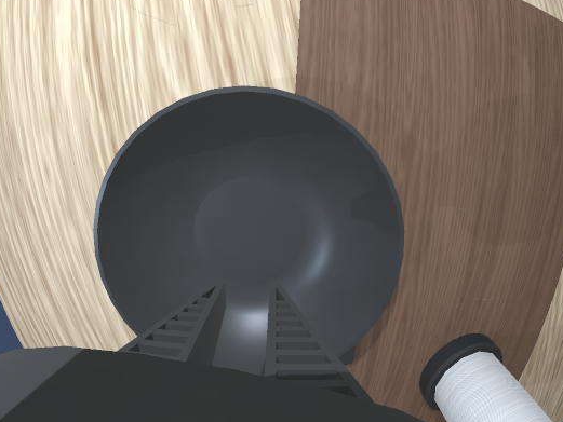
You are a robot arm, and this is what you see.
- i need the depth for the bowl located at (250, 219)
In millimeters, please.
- 224 mm.
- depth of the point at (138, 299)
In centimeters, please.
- 19.9 cm.
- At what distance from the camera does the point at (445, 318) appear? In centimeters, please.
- 25.4 cm.
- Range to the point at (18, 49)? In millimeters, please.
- 190 mm.
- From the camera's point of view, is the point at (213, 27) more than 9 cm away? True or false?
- True.
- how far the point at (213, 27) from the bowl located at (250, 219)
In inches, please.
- 5.4 in.
